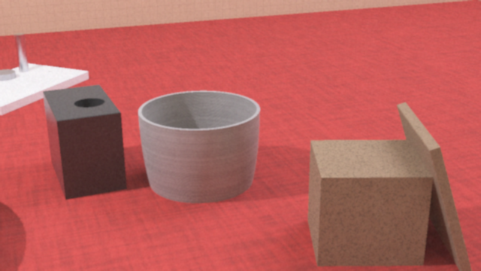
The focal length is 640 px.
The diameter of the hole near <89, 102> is 1.0 in.
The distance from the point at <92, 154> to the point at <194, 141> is 3.6 in.
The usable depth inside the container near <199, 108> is 2.5 in.
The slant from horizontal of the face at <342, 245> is 90°.
